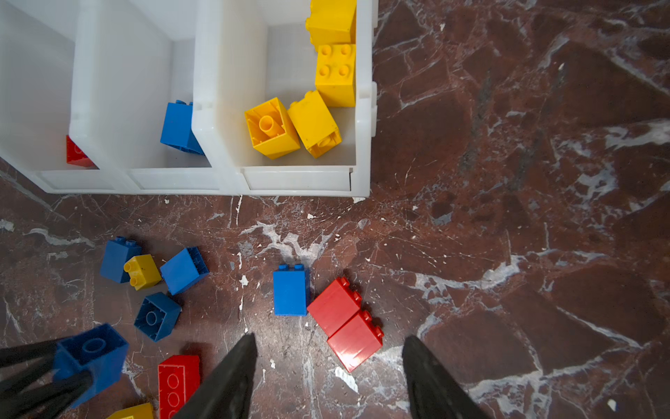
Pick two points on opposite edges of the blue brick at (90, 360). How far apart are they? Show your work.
Actual span ~ 4.7 cm
Edge pixels: (75, 336), (107, 387)
Span in the image = sqrt((107 - 75)**2 + (387 - 336)**2) = 60 px
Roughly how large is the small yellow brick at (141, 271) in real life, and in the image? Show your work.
Actual span ~ 3.5 cm
Edge pixels: (135, 256), (148, 287)
Span in the image = sqrt((148 - 135)**2 + (287 - 256)**2) = 34 px
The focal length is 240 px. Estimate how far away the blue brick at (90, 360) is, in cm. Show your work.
Depth = focal length * actual span / span in the image = 240 * 4.7 / 60 = 18.8 cm
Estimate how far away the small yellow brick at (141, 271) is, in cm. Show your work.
Depth = focal length * actual span / span in the image = 240 * 3.5 / 34 = 24.7 cm
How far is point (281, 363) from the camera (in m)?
0.234
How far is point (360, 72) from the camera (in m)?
0.152
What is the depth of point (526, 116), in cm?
20.1
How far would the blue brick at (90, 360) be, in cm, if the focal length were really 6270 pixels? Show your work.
Depth = focal length * actual span / span in the image = 6270 * 4.7 / 60 = 491.1 cm
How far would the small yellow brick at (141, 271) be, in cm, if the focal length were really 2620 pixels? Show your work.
Depth = focal length * actual span / span in the image = 2620 * 3.5 / 34 = 269.7 cm
